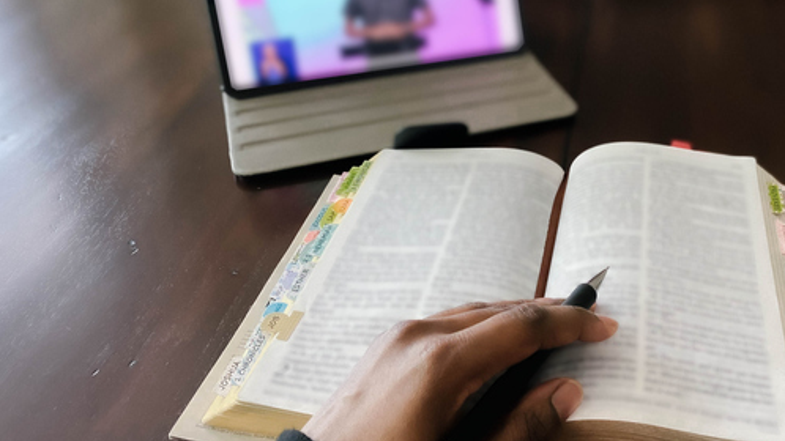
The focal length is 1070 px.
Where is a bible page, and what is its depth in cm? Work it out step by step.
Pixel: (410, 260)
Endpoints: (240, 399), (539, 156)
Span in pixels = √((539 − 240)² + (399 − 156)²) = 385 px
True span ≈ 22.6 cm
Distance = focal length × true span ÷ span in pixels = 1070 × 22.6 ÷ 385 = 62.8 cm
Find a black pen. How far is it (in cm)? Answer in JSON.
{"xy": [500, 397], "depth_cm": 52.4}
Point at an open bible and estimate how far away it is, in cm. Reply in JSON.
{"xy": [670, 295], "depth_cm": 58.3}
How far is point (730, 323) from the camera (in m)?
0.572
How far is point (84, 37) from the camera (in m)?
0.912
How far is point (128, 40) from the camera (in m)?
0.910
